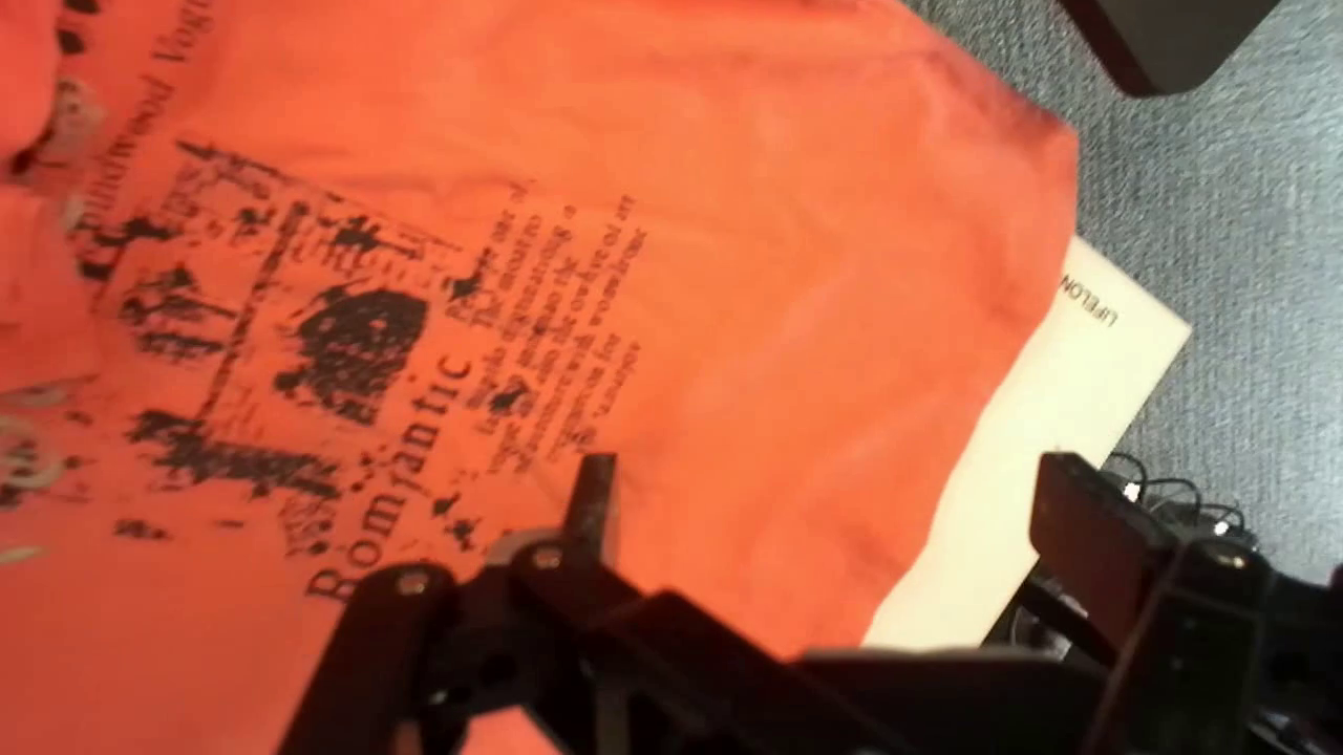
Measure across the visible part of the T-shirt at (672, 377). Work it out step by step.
Physical size ≈ 32.7 cm
Edge pixels: (96, 377), (1001, 377)
Size in the image = 1001 - 96 = 905 px
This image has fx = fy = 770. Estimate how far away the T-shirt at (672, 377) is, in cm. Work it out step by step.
Depth = focal length * physical size / size in the image = 770 * 32.7 / 905 = 27.8 cm
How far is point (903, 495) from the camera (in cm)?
32.2
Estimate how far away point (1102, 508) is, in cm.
13.4
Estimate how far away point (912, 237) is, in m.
0.299
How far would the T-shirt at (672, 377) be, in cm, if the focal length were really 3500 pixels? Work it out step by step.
Depth = focal length * physical size / size in the image = 3500 * 32.7 / 905 = 126.5 cm
